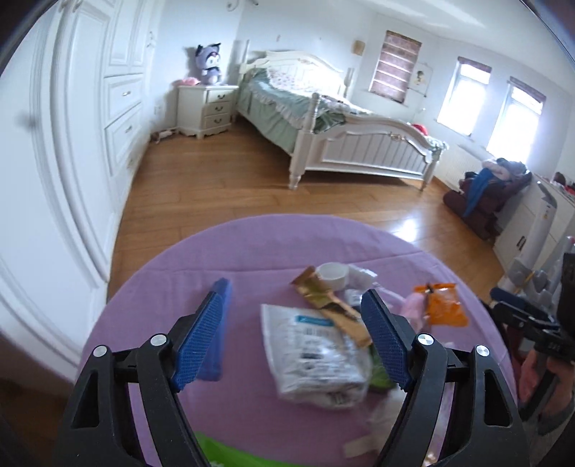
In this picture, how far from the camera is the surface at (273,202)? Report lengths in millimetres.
1392 mm
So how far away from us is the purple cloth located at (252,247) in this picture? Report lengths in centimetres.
26.2 cm
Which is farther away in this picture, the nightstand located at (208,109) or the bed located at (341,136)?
the nightstand
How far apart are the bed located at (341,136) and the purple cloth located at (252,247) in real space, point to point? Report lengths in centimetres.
147.6 cm
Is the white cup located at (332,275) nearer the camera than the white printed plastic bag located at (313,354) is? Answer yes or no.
no
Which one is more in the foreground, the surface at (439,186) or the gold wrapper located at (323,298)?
the gold wrapper located at (323,298)
